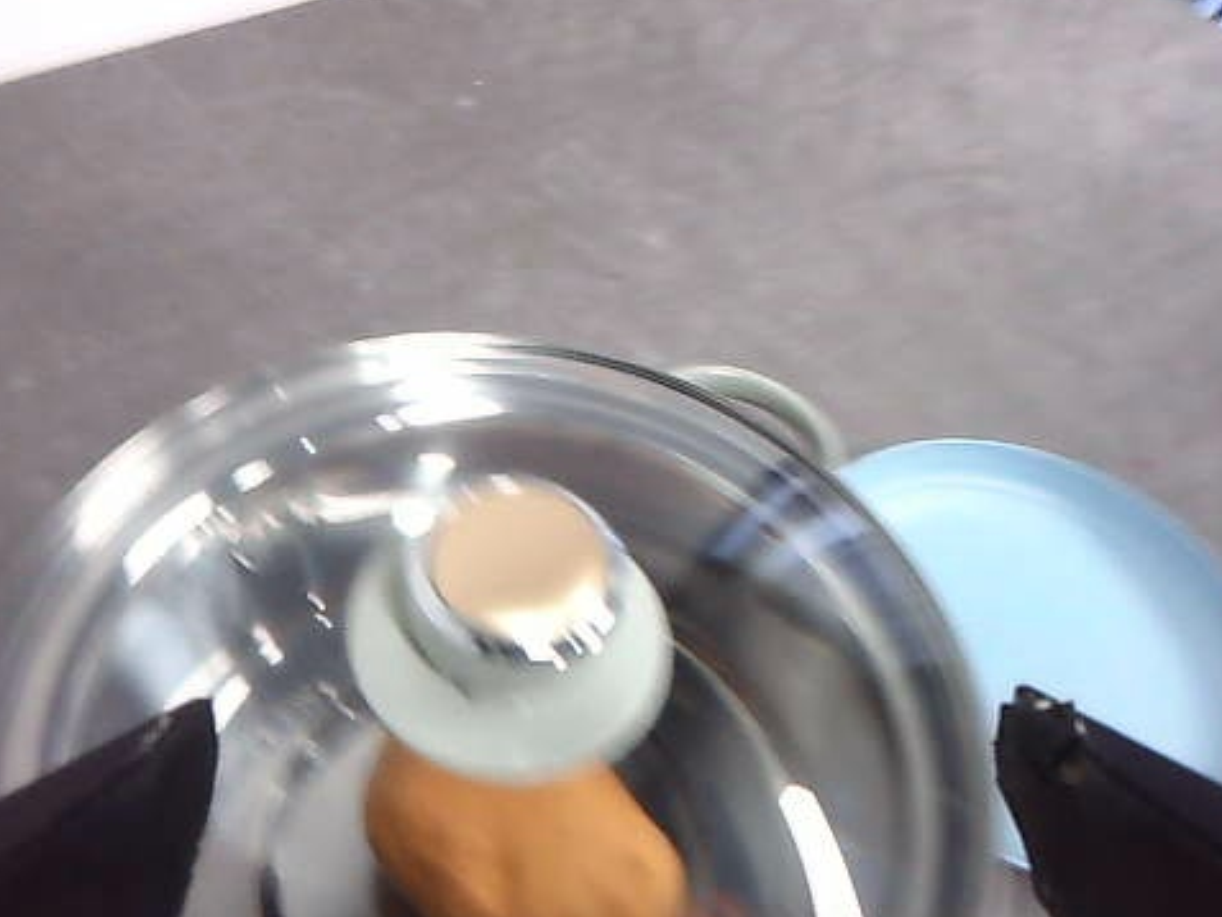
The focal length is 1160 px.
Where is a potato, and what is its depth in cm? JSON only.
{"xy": [523, 874], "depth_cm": 29.5}
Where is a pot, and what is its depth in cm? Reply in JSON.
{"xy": [470, 754], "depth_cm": 24.5}
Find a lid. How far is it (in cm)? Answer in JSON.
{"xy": [239, 546], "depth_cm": 32.5}
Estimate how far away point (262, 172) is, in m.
0.611
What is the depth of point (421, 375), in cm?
35.1
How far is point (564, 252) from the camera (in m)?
0.603
